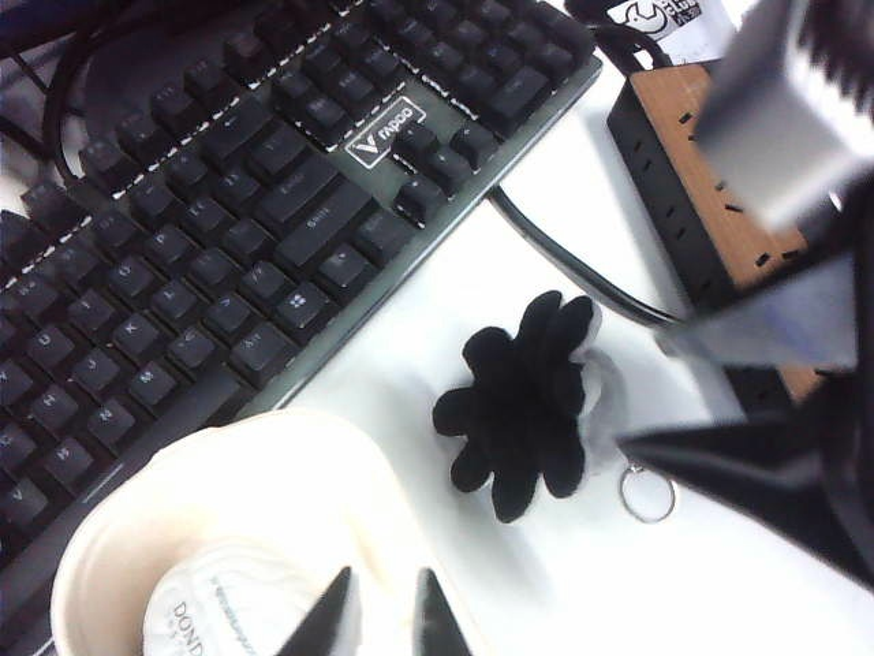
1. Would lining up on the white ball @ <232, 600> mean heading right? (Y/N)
N
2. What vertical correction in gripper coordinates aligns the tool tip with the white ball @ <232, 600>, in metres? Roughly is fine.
down 0.09 m
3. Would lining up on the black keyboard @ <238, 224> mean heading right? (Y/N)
N
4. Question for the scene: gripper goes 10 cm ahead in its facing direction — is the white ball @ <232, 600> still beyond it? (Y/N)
N
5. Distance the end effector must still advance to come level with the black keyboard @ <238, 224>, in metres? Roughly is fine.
0.18 m
